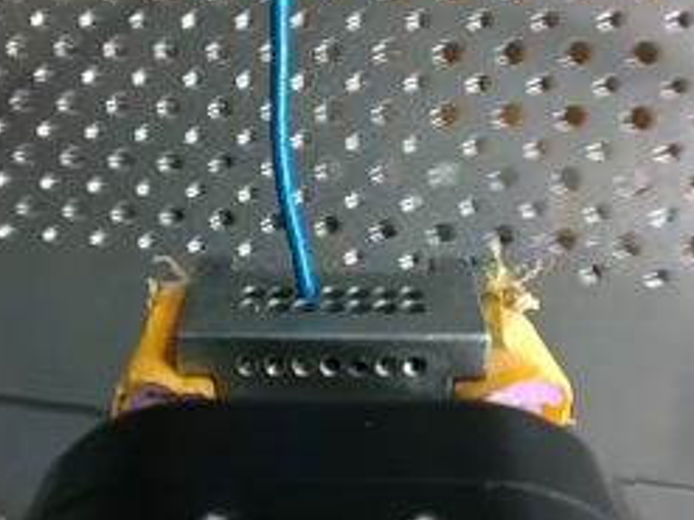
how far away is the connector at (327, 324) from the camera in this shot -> 4.7 inches
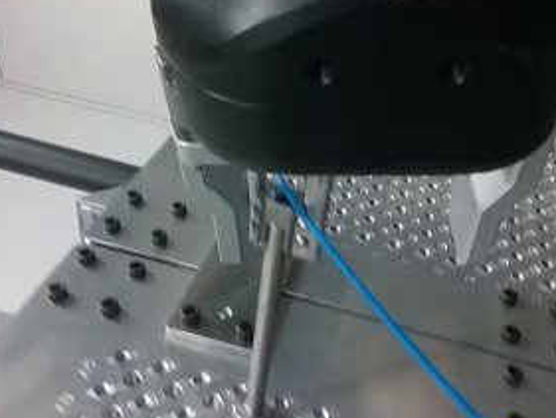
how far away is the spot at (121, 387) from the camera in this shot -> 11.3 inches
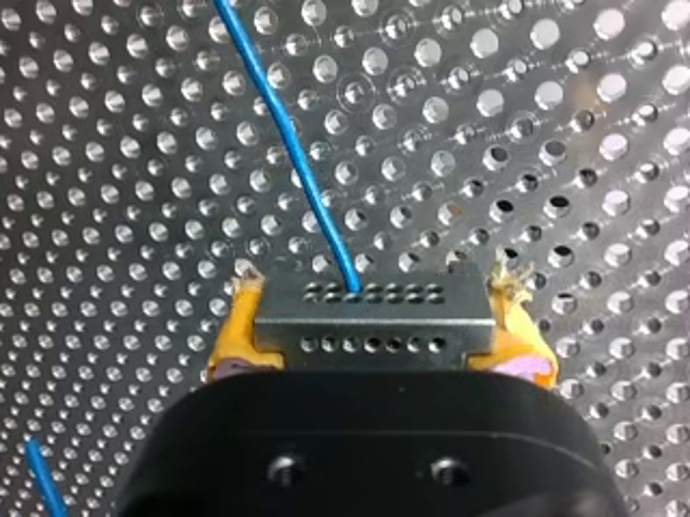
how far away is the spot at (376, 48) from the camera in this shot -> 9.3 inches
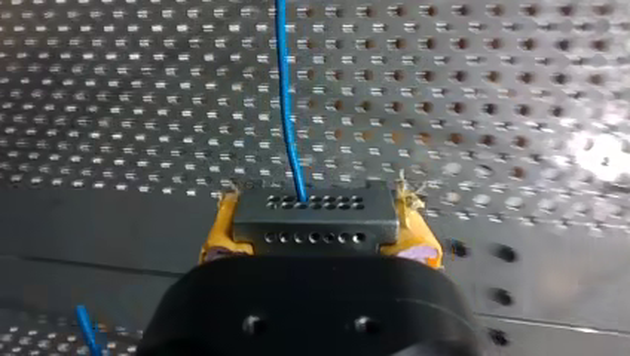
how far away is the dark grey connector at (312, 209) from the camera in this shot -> 4.8 inches
